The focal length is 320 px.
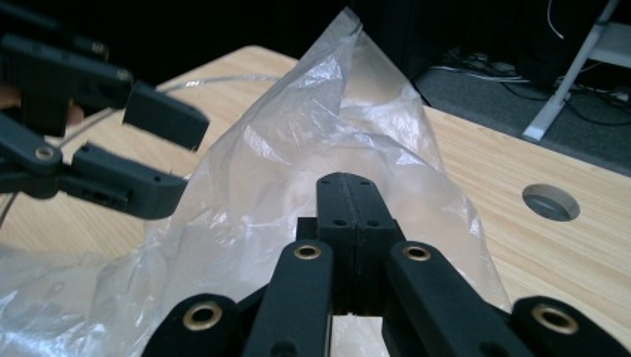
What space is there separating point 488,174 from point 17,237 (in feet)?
1.617

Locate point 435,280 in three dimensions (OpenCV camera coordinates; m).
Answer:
(0.023, 0.020, 0.062)

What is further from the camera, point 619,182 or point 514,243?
point 619,182

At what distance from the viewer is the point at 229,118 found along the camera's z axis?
45.2 cm

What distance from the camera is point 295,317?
5.2 centimetres

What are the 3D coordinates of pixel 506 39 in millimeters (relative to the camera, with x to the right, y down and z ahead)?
(1073, -778, 1797)

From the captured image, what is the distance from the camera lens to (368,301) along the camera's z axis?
81mm

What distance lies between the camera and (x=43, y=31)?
150 mm

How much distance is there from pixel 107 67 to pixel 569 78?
71.98 inches

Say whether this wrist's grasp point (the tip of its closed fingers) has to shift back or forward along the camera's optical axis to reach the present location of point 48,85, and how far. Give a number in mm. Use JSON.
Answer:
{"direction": "forward", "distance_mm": 35}

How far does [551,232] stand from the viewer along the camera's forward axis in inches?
11.60

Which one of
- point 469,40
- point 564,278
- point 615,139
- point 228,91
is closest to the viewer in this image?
point 564,278

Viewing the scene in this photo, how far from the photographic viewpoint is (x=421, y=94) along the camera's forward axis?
1.698 m

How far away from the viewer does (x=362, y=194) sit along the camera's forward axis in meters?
0.104

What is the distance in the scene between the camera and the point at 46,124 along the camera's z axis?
0.536 ft

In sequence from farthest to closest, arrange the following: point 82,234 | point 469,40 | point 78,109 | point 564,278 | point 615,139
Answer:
point 469,40 > point 615,139 > point 82,234 > point 564,278 > point 78,109

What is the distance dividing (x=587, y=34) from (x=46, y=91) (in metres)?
1.886

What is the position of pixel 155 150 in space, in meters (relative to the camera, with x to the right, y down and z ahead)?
(-0.203, -0.035, 0.411)

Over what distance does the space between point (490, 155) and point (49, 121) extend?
39.9 centimetres

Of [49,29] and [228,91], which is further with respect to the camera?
[228,91]

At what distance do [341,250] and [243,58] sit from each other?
0.578m

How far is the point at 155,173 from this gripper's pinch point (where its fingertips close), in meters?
0.074

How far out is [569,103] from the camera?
1.576m

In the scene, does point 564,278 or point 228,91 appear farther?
point 228,91

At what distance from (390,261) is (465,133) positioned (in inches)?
15.04

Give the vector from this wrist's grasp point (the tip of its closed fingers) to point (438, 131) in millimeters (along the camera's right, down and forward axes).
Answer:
(148, -66, 298)

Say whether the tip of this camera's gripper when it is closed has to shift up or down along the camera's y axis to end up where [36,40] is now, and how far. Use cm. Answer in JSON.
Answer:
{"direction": "up", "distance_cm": 7.0}
